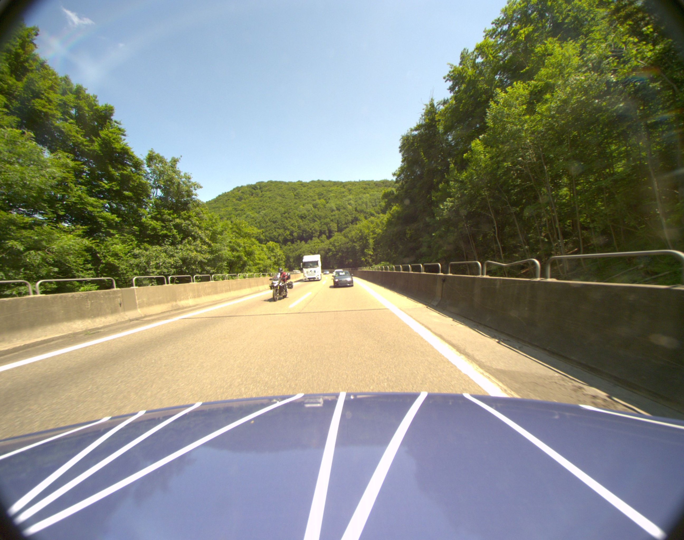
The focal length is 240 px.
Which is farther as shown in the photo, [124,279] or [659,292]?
[124,279]

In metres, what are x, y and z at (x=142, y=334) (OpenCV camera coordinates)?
(-5.99, 1.85, 7.16)

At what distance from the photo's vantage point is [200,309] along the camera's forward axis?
1189 centimetres

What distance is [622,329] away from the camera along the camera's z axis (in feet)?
9.66

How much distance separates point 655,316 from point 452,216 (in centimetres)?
3078

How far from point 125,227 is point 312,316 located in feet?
82.2

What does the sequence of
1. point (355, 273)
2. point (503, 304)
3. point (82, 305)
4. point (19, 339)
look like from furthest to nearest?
point (355, 273) > point (82, 305) > point (19, 339) > point (503, 304)

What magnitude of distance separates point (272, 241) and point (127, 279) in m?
34.4

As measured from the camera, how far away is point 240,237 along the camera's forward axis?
32.0m

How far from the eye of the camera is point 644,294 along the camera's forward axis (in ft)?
44.3

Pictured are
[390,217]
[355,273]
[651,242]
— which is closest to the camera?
[651,242]

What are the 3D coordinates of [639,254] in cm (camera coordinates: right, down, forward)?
(2223, -135, 1804)

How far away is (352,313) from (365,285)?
1342cm

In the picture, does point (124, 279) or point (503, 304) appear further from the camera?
point (124, 279)

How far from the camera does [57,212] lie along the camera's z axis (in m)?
16.1

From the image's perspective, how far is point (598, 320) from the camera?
10.5 feet

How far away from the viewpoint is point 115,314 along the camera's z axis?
8116mm

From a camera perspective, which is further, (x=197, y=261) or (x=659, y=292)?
(x=197, y=261)

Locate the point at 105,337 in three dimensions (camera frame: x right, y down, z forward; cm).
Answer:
(-691, 189, 698)

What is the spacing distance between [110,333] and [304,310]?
20.3 feet

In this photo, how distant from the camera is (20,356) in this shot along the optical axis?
5.38 metres

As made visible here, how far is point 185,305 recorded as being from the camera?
11.6 meters

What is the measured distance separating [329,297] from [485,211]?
25.1 m
